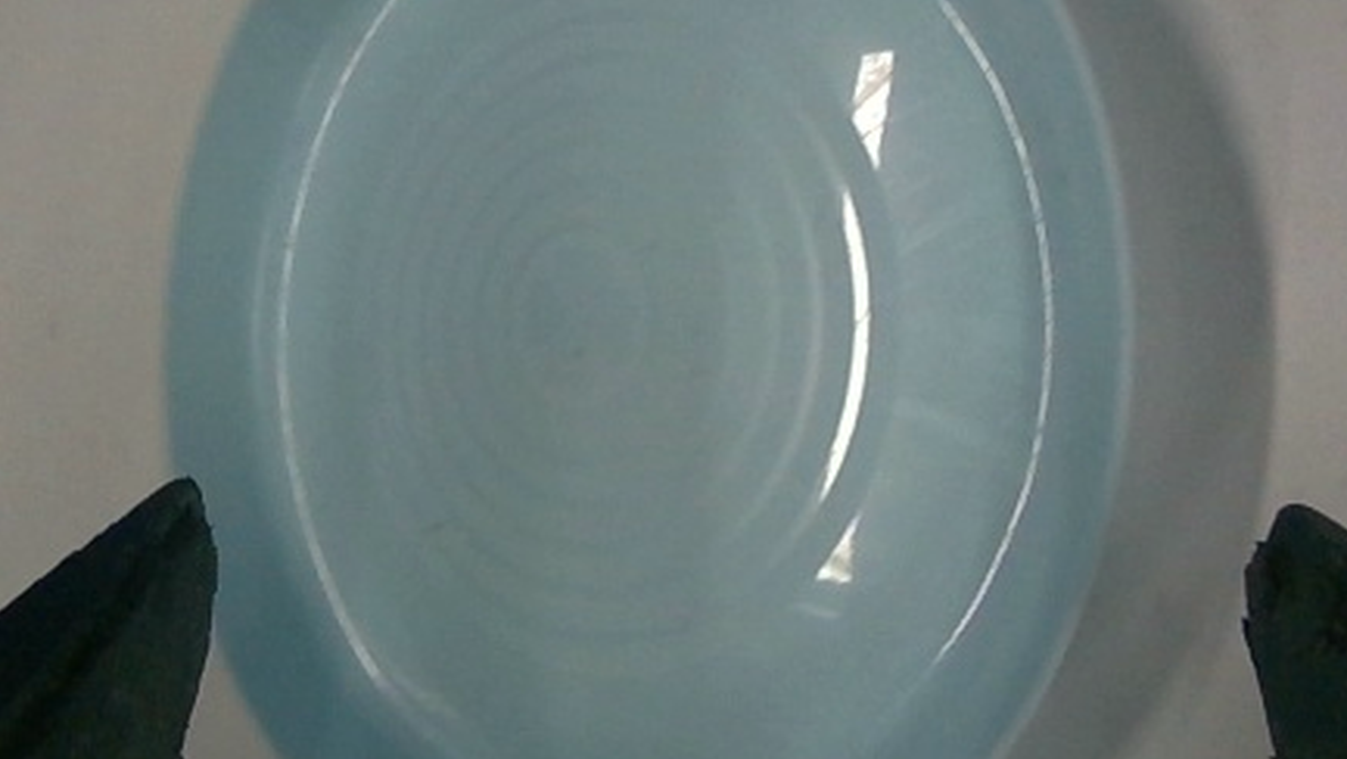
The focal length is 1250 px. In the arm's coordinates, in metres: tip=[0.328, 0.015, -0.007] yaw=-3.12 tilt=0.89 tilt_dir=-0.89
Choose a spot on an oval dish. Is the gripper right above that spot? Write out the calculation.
Oval dish: at (642, 331)
Where the gripper would land: (1035, 496)
Error right in the image ≈ -0.063 m
Error up in the image ≈ 0.023 m
Image right, in the arm's axes = (cos(yaw), sin(yaw)) = (cos(-3.12), sin(-3.12)) = (-1.000, -0.022)
Image up, in the arm's axes = (-sin(yaw), cos(yaw)) = (0.022, -1.000)
Move = error right × image right + error up × image up = -0.063 × (-1.000, -0.022) + 0.023 × (0.022, -1.000) = (0.064, -0.022) m
New position = tip + move = (0.328, 0.015) + (0.064, -0.022) = (0.392, -0.007) m
Distance to move = √(0.064² + (-0.022)²) = 0.068 m
Lined up (within 0.02 m)? 0.068 ≥ 0.02, so no
